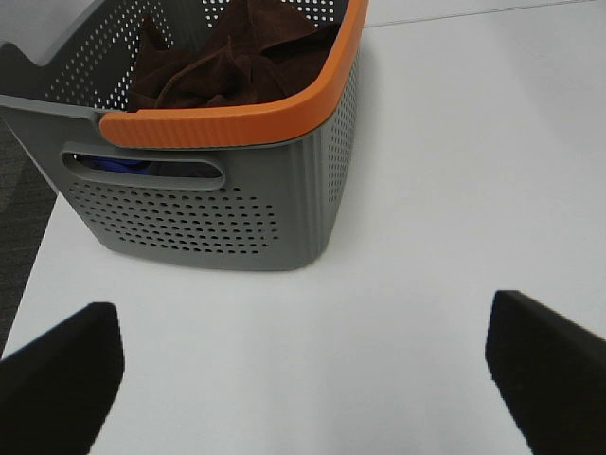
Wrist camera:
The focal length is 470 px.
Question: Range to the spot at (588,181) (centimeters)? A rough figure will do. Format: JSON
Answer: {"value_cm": 46}

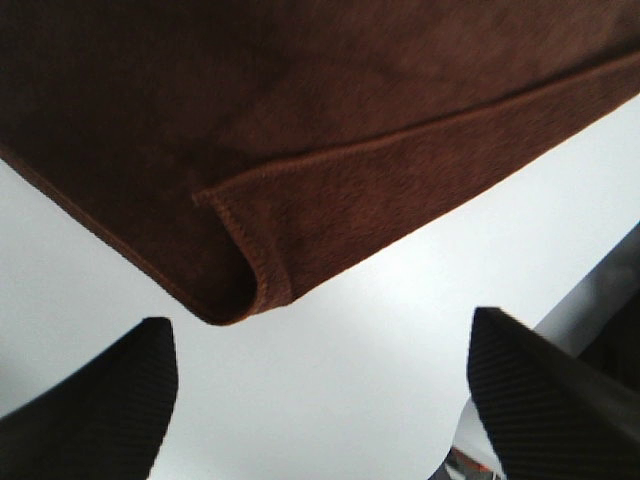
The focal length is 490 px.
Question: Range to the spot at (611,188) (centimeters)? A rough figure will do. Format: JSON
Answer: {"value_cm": 25}

